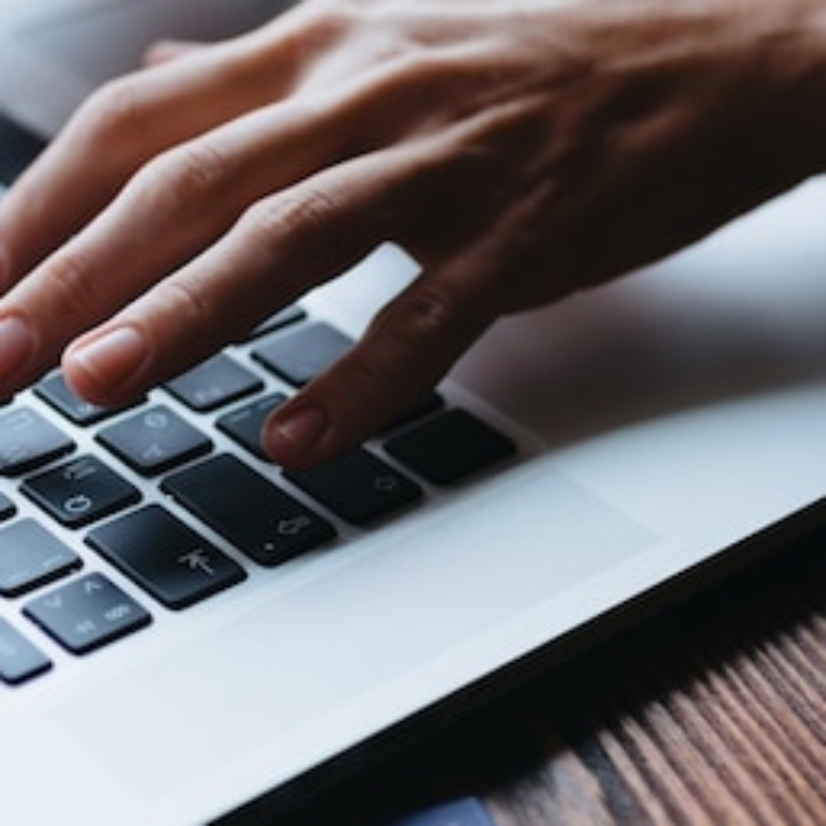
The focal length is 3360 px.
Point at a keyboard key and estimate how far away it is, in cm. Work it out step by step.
Pixel: (249, 509)
Edge pixels: (171, 474), (319, 544)
Apparent size = sqrt((319 - 171)**2 + (544 - 474)**2) = 164 px
Physical size ~ 2.4 cm
Depth = focal length * physical size / apparent size = 3360 * 2.4 / 164 = 49.2 cm
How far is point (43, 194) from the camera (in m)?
0.541
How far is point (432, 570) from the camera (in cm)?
48.4
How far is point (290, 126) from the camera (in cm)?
54.2
